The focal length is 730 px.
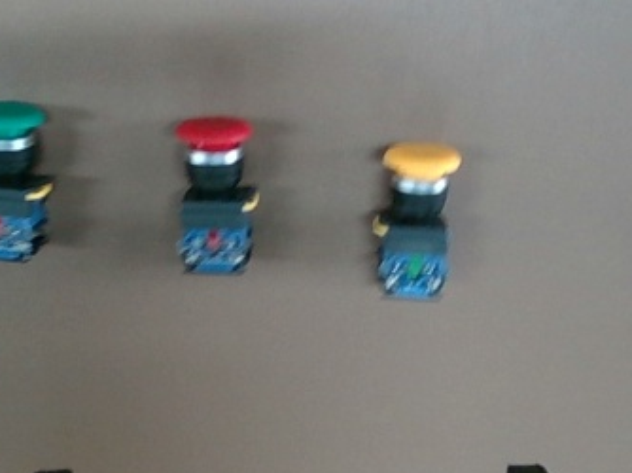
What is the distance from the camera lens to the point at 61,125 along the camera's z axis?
395 millimetres

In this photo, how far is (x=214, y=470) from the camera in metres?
0.46

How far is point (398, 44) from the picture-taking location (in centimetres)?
37.9

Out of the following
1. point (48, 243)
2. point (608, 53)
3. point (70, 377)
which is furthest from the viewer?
point (70, 377)

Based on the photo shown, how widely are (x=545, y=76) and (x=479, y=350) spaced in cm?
16.4

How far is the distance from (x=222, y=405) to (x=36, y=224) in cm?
15.3

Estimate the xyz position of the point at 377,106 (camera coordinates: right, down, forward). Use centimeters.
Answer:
(3.3, -7.0, 39.0)

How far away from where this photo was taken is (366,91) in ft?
1.27

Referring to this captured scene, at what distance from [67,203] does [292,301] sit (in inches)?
5.41

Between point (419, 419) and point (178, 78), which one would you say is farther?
point (419, 419)

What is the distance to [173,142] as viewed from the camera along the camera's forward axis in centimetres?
39.7

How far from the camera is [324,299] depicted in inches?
16.82

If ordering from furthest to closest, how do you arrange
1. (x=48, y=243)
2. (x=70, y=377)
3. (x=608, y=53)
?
(x=70, y=377) > (x=48, y=243) > (x=608, y=53)

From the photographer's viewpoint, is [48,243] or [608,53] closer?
[608,53]

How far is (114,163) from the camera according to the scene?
1.317 feet

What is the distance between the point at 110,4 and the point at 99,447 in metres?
0.27

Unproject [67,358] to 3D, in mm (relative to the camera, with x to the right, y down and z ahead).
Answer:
(-147, 72, 440)

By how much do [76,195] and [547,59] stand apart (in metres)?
0.27

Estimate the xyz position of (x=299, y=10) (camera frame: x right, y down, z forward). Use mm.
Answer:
(-8, -116, 374)

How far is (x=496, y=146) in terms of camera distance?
0.40m

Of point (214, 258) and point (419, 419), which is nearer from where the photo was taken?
point (214, 258)

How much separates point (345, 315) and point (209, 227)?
3.93 inches

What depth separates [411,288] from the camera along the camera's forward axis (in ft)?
1.30
